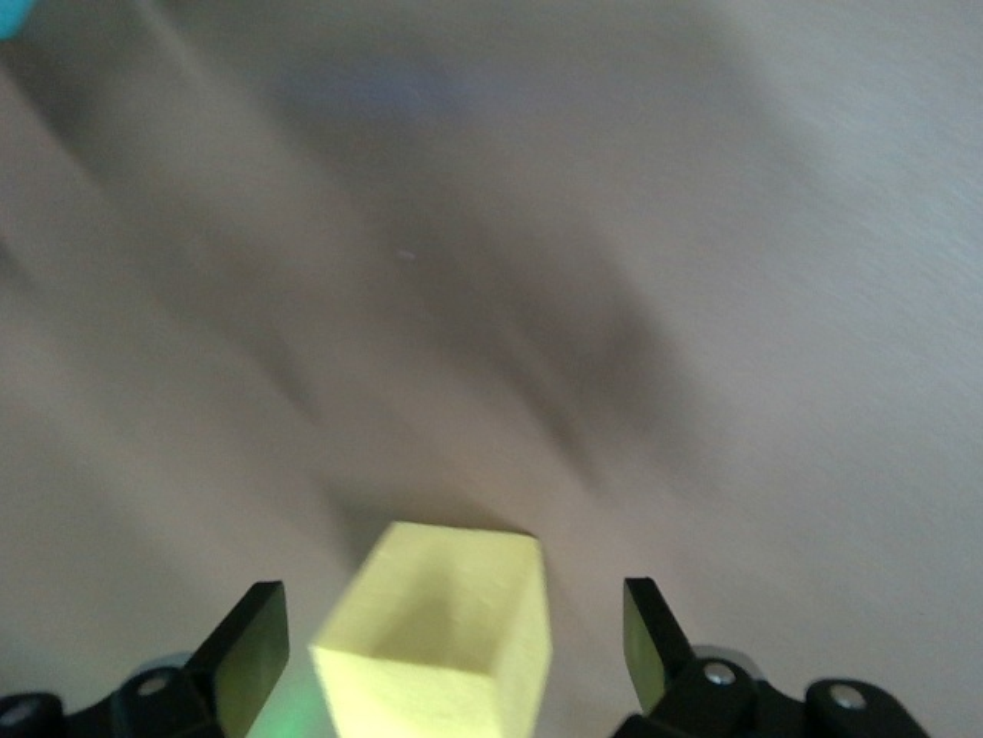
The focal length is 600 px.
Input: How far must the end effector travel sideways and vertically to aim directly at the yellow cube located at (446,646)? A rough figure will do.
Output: 0 centimeters left and 2 centimeters down.
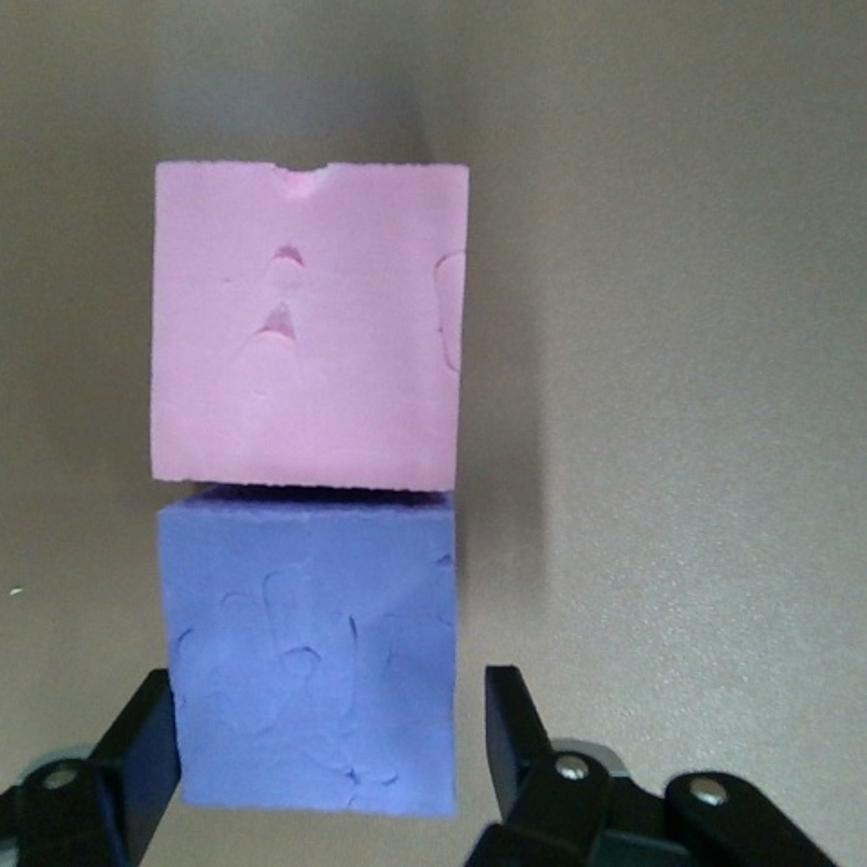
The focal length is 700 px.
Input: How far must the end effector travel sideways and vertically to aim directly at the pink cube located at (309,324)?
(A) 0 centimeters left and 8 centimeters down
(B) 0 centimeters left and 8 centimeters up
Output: (B) 0 centimeters left and 8 centimeters up
